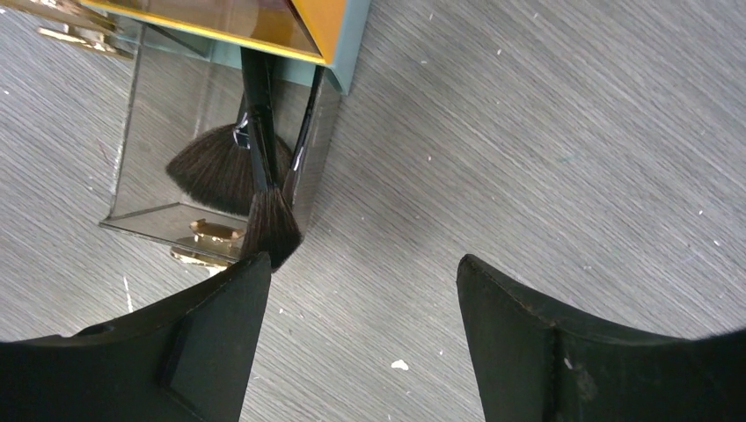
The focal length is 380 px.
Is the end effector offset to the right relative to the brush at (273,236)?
Yes.
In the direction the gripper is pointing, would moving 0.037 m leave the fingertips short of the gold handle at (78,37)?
Yes.
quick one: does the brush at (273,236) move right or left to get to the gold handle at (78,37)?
Left.
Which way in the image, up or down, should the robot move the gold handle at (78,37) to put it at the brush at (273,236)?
Down.
